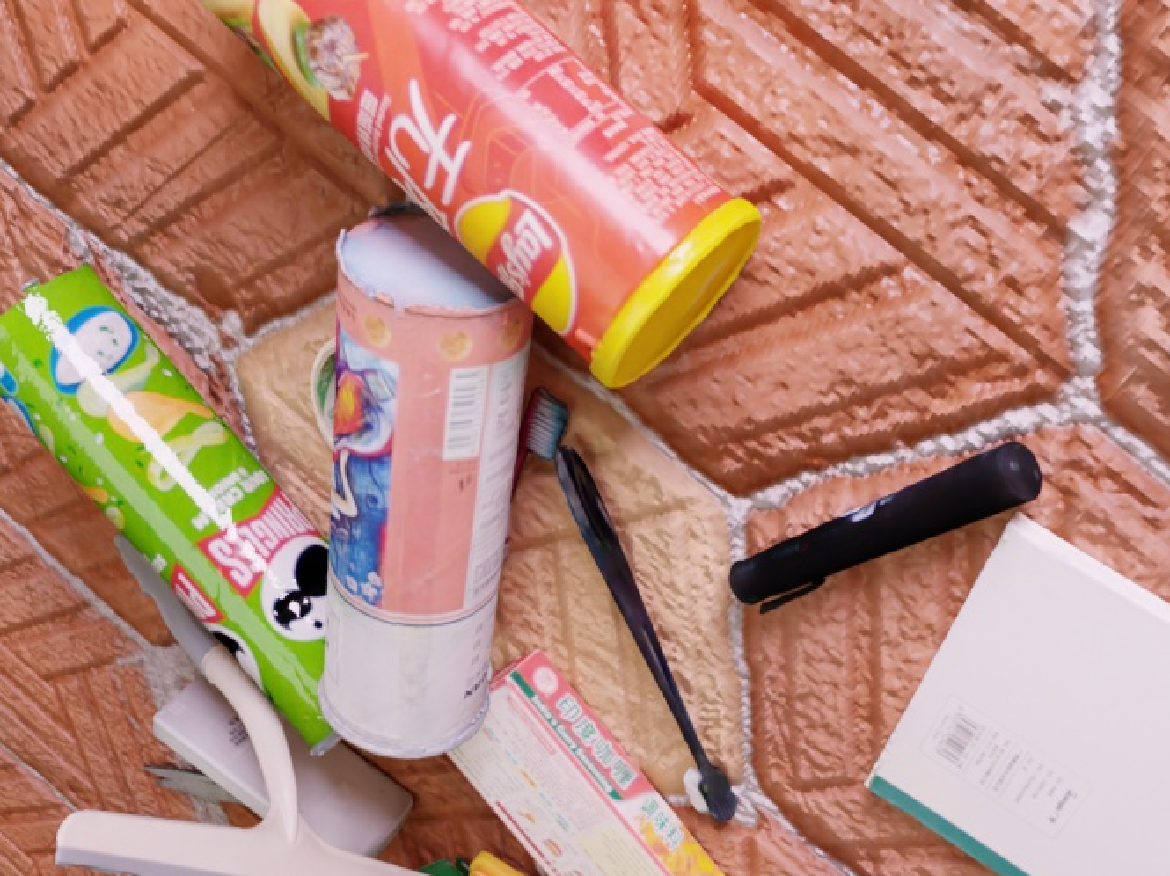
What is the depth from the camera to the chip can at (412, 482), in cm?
60.6
